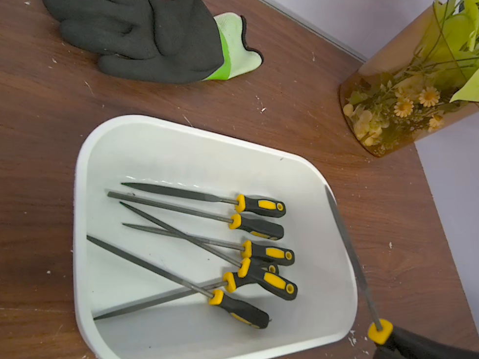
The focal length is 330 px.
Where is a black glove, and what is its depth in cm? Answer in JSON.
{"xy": [158, 39], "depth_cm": 32.9}
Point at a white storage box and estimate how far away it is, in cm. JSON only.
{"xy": [181, 340], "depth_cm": 26.1}
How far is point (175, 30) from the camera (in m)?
0.343
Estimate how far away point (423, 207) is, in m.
0.628
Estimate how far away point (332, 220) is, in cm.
33.0
